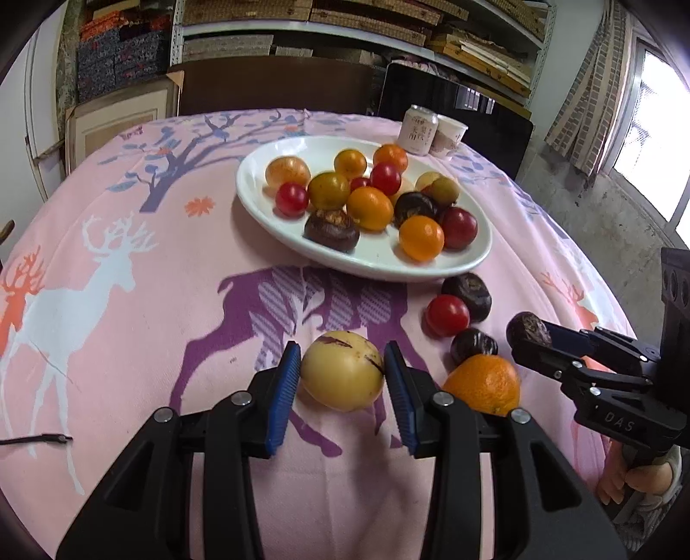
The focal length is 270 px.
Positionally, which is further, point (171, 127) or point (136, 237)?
point (171, 127)

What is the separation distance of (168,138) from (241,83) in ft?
2.44

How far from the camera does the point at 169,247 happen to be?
7.33 inches

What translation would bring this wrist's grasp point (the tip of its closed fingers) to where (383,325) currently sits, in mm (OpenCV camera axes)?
(29, -7, 47)

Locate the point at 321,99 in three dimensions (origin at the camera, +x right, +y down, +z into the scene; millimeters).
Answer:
(-86, -800, 945)

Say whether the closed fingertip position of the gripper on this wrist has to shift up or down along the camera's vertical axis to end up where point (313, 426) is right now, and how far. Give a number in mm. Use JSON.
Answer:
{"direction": "down", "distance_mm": 40}

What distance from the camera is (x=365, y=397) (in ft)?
0.36

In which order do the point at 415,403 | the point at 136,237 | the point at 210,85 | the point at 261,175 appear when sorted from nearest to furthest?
the point at 415,403 < the point at 136,237 < the point at 261,175 < the point at 210,85

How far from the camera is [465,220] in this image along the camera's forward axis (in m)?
0.21

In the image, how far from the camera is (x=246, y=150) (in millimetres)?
324

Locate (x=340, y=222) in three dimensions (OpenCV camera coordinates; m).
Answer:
(-0.001, -0.045, 0.192)

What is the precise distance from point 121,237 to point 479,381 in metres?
0.30

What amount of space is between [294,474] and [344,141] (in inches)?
14.22

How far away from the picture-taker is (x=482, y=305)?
183mm

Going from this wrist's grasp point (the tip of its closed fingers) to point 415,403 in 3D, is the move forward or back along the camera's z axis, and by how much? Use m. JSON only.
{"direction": "back", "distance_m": 0.056}

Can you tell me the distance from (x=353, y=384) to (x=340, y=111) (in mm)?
1213

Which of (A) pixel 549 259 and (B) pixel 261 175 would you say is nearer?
(B) pixel 261 175

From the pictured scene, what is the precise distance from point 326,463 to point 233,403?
7.2cm

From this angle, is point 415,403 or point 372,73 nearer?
point 415,403

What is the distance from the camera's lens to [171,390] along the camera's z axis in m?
0.12

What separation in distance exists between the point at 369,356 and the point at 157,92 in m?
1.25

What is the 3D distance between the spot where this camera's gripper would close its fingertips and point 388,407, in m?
0.05

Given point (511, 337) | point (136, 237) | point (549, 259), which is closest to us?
point (511, 337)

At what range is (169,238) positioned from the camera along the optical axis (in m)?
0.19

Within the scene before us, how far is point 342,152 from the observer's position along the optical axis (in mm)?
273

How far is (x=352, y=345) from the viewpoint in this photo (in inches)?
4.49

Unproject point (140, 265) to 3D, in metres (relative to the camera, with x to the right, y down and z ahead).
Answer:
(-0.160, -0.015, 0.167)
